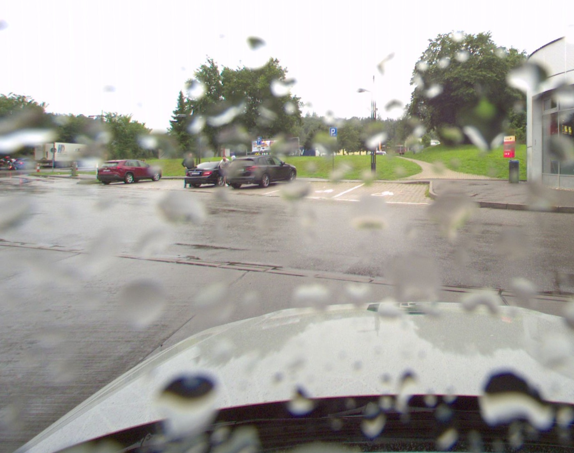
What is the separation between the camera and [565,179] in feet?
41.9

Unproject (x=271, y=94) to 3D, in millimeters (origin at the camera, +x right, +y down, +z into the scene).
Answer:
(-2073, -16966, 53528)

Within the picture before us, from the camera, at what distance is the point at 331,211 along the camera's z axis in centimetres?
1105

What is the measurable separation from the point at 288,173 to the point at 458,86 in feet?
78.3

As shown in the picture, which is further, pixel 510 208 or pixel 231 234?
pixel 510 208

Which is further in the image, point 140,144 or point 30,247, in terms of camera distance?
point 140,144

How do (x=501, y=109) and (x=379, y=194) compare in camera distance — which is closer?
(x=379, y=194)

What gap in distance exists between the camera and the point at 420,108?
139 feet

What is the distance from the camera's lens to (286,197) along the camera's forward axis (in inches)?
641

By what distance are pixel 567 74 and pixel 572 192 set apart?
4.14 m

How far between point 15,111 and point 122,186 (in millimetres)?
49235

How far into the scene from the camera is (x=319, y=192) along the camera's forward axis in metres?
17.2

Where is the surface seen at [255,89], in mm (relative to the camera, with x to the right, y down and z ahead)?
(-4025, -17144, 52388)

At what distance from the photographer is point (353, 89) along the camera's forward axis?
20.9m

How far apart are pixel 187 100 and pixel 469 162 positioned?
41.6 meters

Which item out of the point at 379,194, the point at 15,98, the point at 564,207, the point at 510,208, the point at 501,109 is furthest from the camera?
the point at 15,98

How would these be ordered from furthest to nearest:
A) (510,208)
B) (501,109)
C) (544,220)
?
(501,109), (510,208), (544,220)

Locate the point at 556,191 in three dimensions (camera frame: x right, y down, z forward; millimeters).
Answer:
(8624, -908, 11530)

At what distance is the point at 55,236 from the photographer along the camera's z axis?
9449 mm

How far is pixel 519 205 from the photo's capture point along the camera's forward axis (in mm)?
9408

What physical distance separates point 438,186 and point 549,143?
4989 mm

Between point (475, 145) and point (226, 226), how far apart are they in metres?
35.4

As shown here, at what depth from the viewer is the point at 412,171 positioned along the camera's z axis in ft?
77.5
